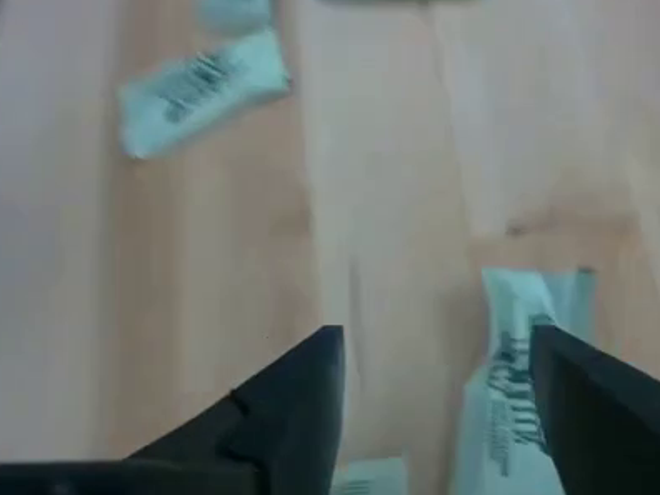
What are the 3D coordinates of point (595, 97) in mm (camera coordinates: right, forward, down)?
(76, 148, -43)

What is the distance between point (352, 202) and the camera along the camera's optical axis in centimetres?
16.3

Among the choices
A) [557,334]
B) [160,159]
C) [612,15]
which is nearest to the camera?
[557,334]

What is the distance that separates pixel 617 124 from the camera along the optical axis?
0.470 feet

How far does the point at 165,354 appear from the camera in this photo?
16.7 cm

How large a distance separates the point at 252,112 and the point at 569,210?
0.108 meters

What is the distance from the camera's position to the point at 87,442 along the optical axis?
0.544ft

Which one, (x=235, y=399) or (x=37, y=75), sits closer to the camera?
(x=235, y=399)

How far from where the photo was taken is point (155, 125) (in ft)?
0.648

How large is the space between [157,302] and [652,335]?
0.141m

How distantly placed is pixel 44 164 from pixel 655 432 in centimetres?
21.5

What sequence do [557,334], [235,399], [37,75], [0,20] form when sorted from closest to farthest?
[235,399] → [557,334] → [37,75] → [0,20]

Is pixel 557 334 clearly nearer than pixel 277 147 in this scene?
Yes

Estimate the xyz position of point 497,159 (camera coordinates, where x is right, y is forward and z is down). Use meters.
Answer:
(0.048, 0.152, -0.025)

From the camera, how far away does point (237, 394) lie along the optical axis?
7.6 centimetres

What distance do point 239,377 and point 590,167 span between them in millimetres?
114

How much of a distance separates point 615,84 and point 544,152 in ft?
0.096

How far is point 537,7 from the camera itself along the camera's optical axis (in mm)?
165

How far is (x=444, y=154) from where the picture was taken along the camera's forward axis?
159 millimetres

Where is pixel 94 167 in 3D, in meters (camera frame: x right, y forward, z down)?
(-0.082, 0.204, -0.028)

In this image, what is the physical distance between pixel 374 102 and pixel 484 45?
39 mm

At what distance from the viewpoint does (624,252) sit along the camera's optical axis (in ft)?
0.430

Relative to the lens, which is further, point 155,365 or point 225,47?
point 225,47
